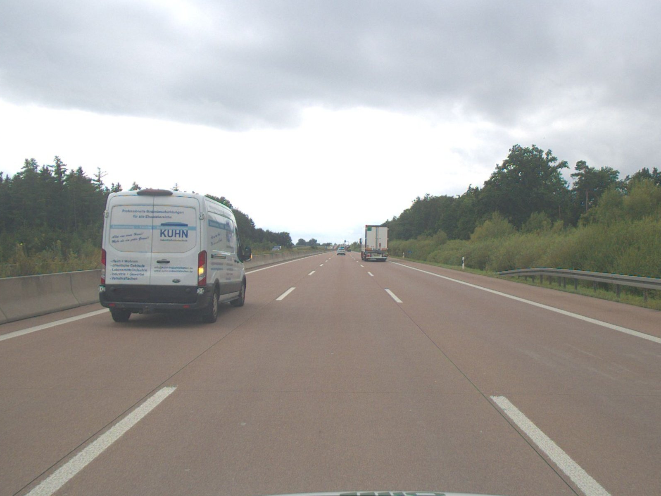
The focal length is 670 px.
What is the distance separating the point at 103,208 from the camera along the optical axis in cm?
1021

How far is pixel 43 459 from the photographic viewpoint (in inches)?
193

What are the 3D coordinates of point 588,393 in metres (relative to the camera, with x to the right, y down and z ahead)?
(2.80, 1.50, 7.15)

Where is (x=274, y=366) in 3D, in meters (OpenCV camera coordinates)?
(-0.73, 1.45, 8.69)

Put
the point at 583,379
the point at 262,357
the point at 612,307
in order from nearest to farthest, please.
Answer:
the point at 583,379 < the point at 262,357 < the point at 612,307

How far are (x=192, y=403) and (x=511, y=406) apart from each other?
318cm

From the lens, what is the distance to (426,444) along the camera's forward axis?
531 cm

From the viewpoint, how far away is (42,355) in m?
9.53

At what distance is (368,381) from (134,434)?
301 centimetres

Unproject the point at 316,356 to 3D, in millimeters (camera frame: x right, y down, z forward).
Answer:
(-199, 1485, 9659)

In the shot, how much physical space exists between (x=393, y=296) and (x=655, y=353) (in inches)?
468

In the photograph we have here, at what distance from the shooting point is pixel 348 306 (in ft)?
57.1

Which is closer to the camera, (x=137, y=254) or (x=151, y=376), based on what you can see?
(x=151, y=376)

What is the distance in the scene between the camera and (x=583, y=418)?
6046 mm

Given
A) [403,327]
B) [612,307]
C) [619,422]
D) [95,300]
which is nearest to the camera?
[619,422]

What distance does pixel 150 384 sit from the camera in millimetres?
7504

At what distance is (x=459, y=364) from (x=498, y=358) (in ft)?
2.82

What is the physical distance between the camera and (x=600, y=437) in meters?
5.46

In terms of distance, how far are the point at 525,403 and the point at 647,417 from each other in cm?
115

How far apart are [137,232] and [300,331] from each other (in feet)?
11.6

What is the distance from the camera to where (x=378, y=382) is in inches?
302

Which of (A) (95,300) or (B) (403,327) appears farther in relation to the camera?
(B) (403,327)
